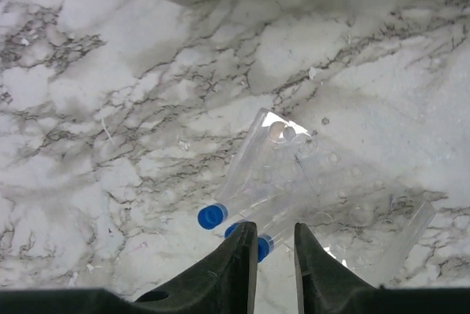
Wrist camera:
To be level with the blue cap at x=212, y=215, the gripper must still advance 1.2 in.
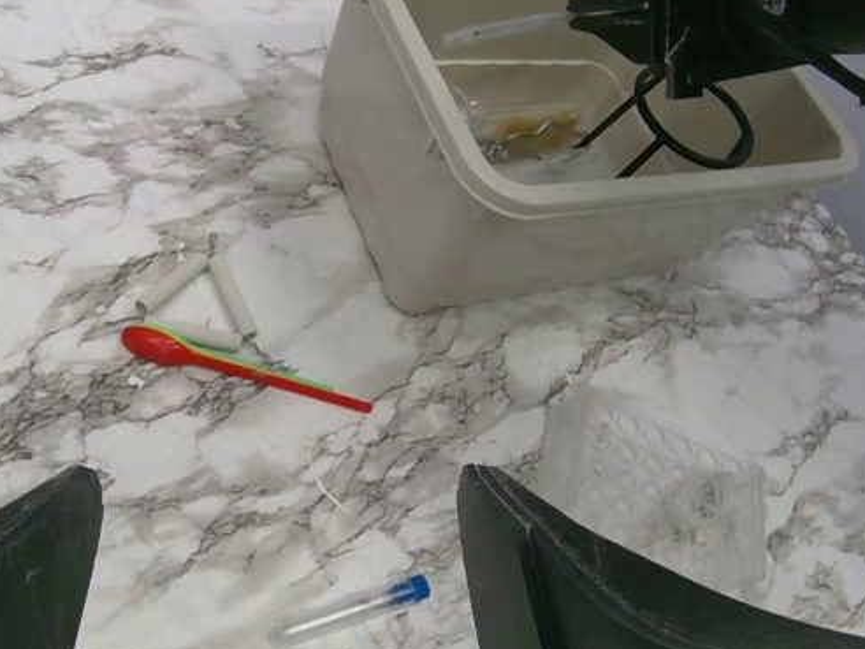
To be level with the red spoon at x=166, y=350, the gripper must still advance 7.9 in.
